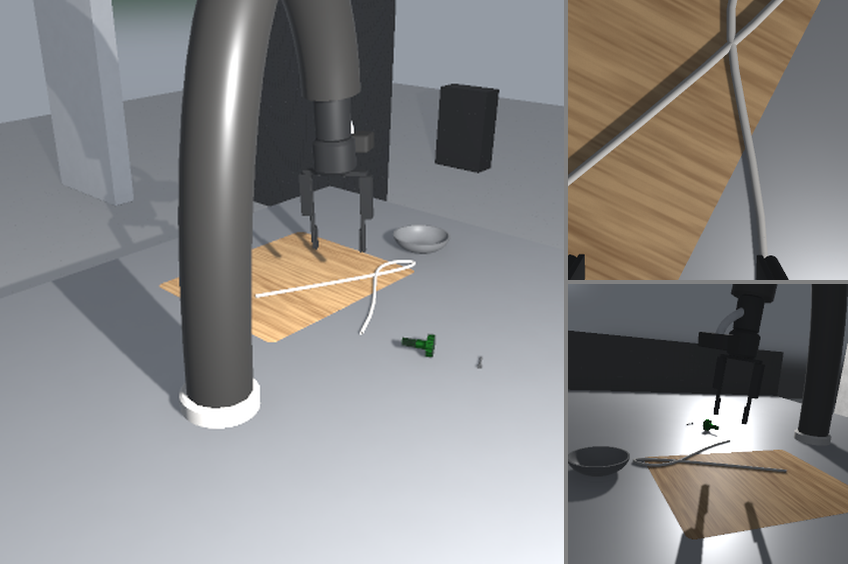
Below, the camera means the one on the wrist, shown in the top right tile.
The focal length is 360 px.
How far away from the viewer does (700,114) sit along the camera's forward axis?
203mm

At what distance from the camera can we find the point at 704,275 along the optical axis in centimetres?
21.2

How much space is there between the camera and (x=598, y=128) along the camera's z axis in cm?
19.6

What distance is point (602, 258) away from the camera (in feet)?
0.667

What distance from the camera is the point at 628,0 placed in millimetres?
192

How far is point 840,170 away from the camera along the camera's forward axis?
21.6cm

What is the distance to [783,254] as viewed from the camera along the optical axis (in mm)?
217

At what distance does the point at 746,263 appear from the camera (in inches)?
8.44

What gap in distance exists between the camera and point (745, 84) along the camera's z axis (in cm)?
20.4
